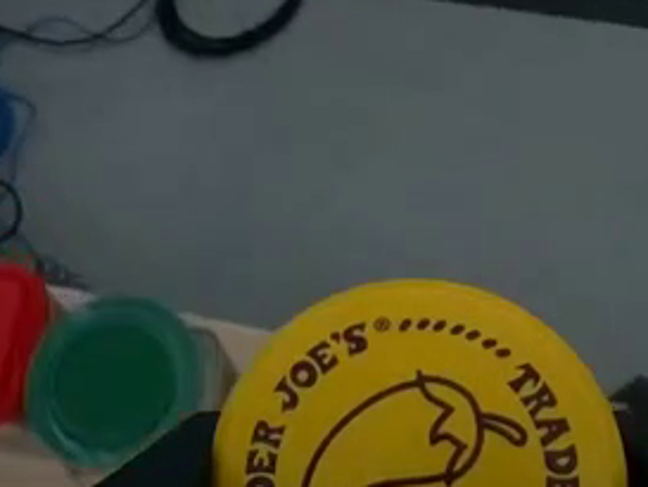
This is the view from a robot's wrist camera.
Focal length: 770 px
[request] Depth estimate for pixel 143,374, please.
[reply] ~0.19 m.
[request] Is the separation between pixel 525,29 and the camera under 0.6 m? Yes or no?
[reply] No.
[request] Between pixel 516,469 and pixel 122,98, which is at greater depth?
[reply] Pixel 122,98.
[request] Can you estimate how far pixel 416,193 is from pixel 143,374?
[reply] ~1.18 m.
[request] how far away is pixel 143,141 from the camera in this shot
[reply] ~1.42 m.
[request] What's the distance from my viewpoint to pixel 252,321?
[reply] ~1.27 m.
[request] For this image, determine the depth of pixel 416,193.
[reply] ~1.35 m.
